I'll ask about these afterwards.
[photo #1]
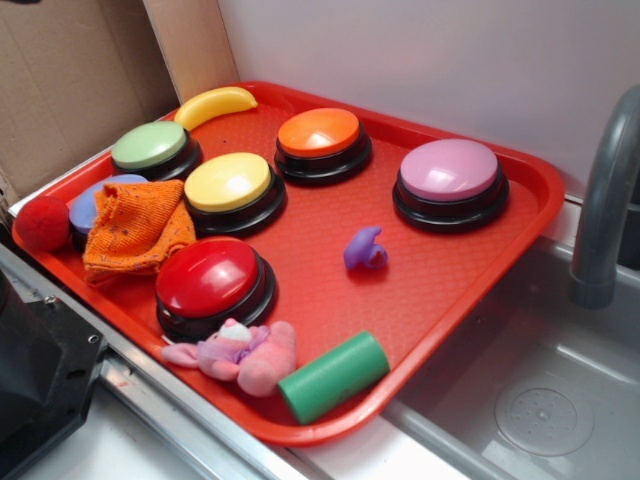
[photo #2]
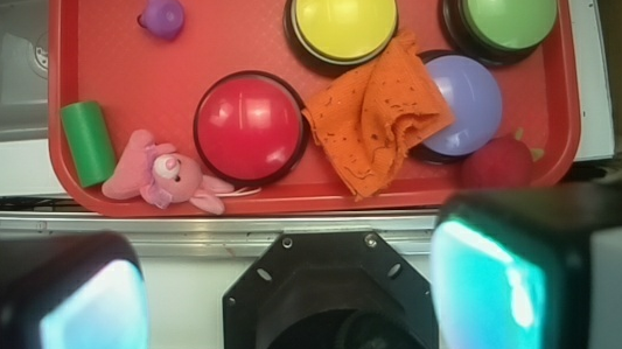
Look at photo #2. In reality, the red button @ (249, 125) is 78 mm wide.
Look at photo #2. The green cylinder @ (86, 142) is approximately 29 mm in width.
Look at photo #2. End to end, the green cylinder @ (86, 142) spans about 61 mm.
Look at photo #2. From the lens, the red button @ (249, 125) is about 265 mm away.
